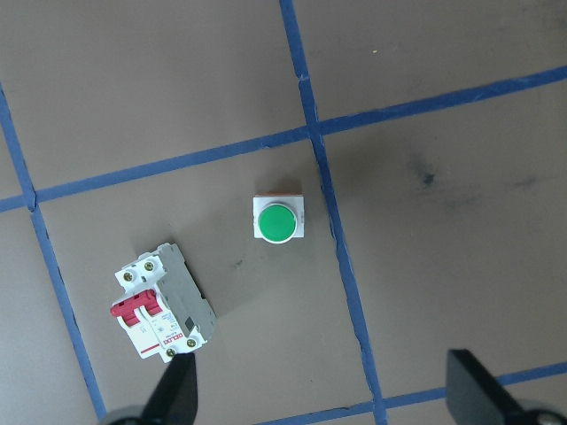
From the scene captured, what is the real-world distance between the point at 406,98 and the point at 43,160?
0.957 ft

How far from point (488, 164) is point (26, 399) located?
44.1 centimetres

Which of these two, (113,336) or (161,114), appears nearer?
(161,114)

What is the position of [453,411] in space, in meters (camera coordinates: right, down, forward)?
(0.056, 0.069, 0.140)

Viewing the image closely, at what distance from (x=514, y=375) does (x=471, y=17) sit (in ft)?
0.95

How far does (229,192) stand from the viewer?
0.33 meters

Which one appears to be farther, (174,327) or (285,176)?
(285,176)

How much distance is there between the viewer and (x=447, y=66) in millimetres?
310

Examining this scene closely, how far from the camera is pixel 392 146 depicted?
1.046 feet

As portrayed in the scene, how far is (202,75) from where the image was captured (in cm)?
31.7

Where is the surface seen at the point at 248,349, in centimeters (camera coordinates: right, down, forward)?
(-3.4, 11.8, 34.6)

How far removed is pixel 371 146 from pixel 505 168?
105 millimetres

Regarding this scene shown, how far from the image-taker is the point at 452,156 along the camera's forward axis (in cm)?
31.8

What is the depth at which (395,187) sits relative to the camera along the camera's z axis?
0.32 m

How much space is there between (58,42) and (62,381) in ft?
0.93

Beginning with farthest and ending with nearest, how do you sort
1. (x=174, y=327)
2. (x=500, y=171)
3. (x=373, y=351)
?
(x=373, y=351) > (x=500, y=171) > (x=174, y=327)

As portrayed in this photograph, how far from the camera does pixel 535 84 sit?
1.014 ft

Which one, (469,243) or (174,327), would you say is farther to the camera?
(469,243)

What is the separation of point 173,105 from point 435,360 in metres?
0.30

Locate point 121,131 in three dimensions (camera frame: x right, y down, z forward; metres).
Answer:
(-0.132, -0.062, 0.325)

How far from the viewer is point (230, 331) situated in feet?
1.13

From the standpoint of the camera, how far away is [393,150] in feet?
1.05

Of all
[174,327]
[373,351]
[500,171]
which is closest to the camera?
[174,327]
